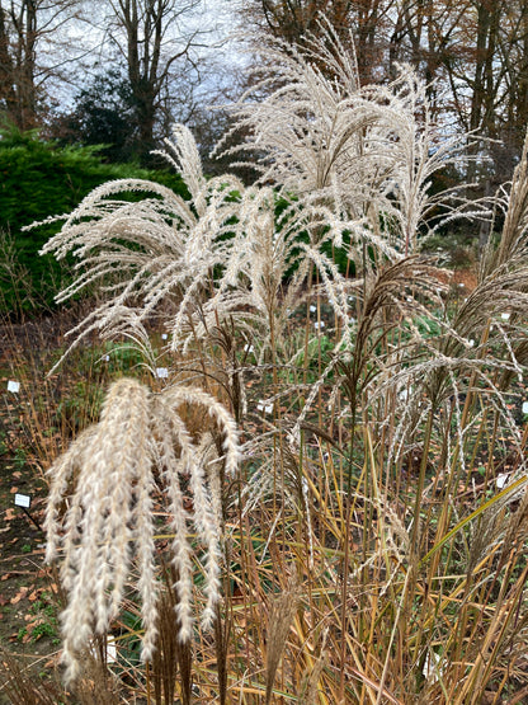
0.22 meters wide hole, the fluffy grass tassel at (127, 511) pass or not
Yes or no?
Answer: yes
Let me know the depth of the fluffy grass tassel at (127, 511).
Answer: Maybe 49.1 centimeters.
